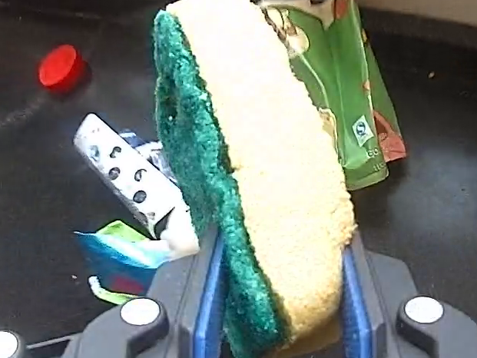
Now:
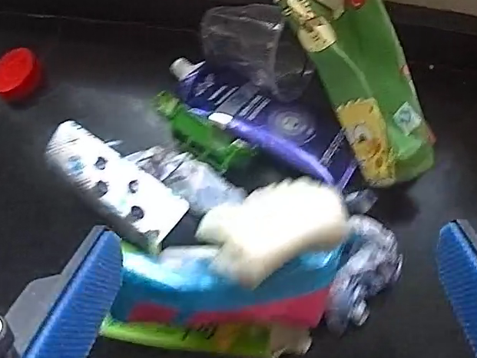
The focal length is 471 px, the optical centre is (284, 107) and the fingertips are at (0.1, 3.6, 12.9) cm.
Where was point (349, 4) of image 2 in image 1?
[335, 15]
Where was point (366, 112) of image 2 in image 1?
[326, 121]
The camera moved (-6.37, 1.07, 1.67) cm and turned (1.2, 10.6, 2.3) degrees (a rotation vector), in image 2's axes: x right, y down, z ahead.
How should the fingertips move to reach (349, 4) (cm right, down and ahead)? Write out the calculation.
In image 1: (335, 15)
Lens distortion: small
With the camera's turn undone = (335, 15) rotated by (-1.2, -10.6, -2.3) degrees = (244, 25)
Parallax in x = 244 − 349 = -105 px
Pixels from centre = 244 − 284 = -40 px
Depth = (focal length × move right − pixels from centre × move ahead) ÷ parallax = (471 × (-6.37) − (-40) × 1.67) ÷ (-105) = (-3000.27 − (-66.8)) ÷ (-105) = -2933.47 ÷ (-105) = 27.9 cm
Right of the camera ≈ 4.0 cm
Down from the camera ≈ -6.2 cm
Offset = (right, down, depth) − fingertips = (4.0, -6.2, 27.9) − (0.1, 3.6, 12.9) = (3.9, -9.8, 15.0) cm
Between the fingers? no
